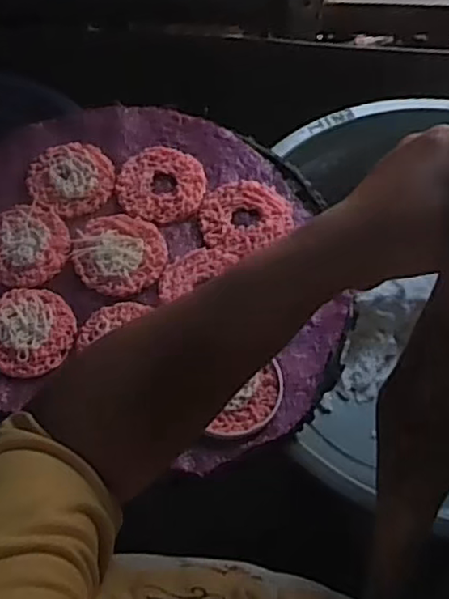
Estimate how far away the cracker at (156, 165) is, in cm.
59.6
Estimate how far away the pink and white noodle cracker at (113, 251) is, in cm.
56.6
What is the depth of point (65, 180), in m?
0.601
